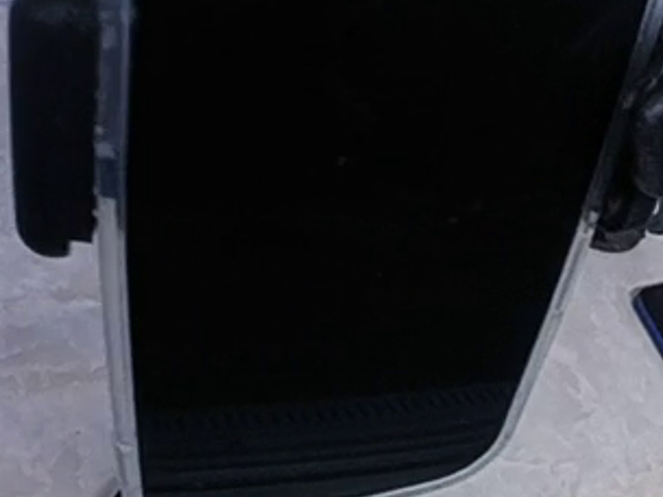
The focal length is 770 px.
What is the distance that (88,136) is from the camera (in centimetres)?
8.4

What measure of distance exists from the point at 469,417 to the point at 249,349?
0.04 m

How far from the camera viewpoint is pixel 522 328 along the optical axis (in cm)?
11.9

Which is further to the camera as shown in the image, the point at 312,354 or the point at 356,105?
the point at 312,354

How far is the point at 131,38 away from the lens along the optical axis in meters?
0.08

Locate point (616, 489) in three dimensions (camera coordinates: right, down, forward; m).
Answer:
(0.161, 0.141, 0.409)

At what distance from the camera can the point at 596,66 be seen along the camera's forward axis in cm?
9.4

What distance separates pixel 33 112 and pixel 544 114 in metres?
0.06

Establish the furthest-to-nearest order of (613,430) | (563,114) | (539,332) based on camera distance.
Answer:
(613,430), (539,332), (563,114)

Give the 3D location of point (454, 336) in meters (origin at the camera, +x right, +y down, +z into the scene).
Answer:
(0.019, 0.014, 0.116)

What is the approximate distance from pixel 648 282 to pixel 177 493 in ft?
1.58

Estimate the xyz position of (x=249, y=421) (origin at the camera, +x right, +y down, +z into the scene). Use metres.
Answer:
(-0.013, 0.027, 0.116)

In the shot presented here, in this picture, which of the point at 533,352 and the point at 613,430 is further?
the point at 613,430

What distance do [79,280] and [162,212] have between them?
342mm

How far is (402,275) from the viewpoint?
0.351ft

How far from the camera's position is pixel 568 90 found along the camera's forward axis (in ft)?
0.31

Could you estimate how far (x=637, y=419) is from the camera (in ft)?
1.46

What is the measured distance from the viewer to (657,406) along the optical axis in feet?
1.50

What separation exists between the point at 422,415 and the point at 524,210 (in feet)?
0.13

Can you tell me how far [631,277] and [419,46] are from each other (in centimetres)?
49.0

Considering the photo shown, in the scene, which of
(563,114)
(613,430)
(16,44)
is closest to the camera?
(16,44)

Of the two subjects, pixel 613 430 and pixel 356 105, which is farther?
pixel 613 430

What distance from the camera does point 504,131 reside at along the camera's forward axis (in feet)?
0.32
